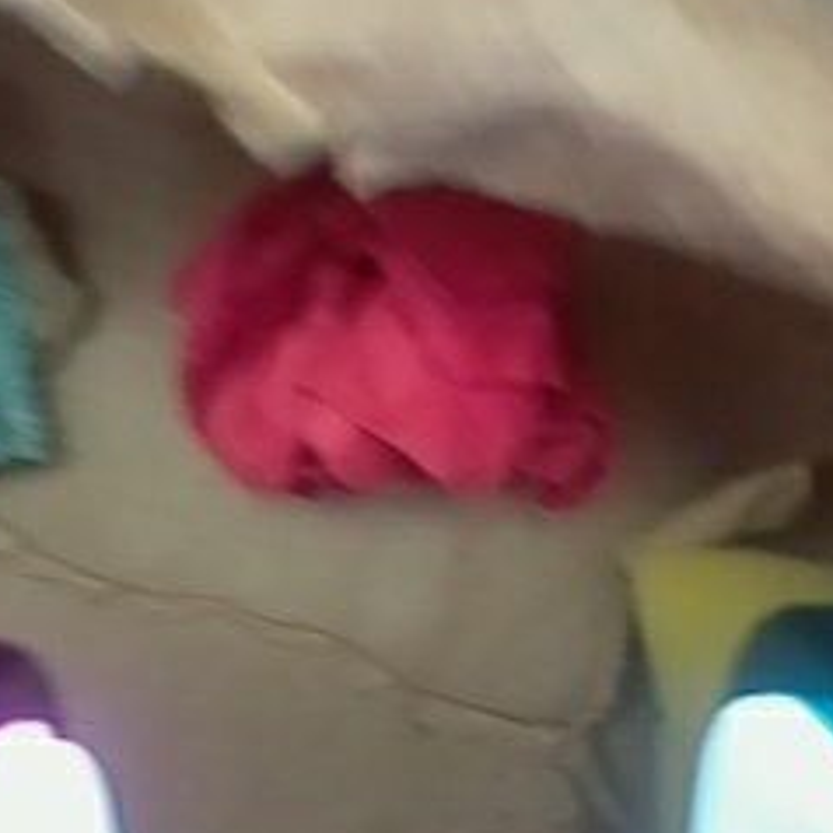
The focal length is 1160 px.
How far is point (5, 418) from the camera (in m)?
0.171
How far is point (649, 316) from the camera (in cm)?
17.8
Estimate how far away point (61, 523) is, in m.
0.182
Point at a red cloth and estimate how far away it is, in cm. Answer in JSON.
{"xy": [376, 341], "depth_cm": 15.1}
